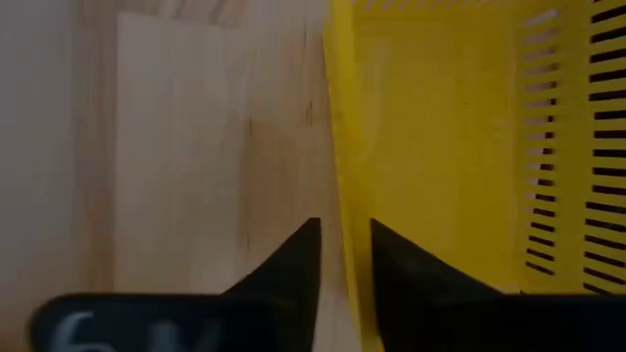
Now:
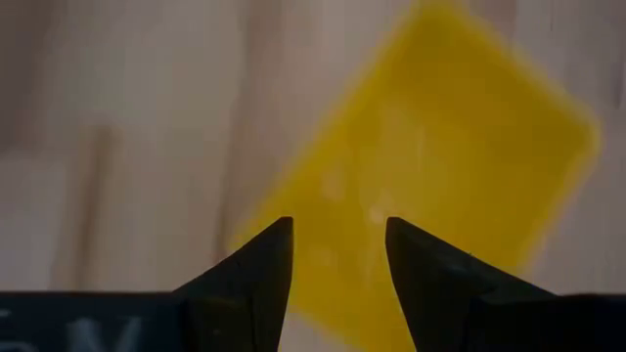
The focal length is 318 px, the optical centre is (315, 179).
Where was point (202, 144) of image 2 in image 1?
out of view
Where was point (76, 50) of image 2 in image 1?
out of view
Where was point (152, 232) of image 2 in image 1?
out of view
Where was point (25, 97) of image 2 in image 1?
out of view
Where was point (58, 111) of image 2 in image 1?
out of view
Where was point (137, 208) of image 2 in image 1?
out of view
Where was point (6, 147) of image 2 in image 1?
out of view
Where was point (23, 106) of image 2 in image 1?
out of view
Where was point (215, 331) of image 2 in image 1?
on the gripper
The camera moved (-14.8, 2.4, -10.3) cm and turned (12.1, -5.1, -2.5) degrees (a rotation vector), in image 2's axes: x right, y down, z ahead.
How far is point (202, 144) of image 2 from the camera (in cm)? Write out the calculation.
In image 1: out of view, so can't triangulate
Estimated depth ≈ 21.0 cm
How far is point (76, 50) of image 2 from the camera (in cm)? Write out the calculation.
In image 1: out of view, so can't triangulate
Estimated depth ≈ 20.0 cm
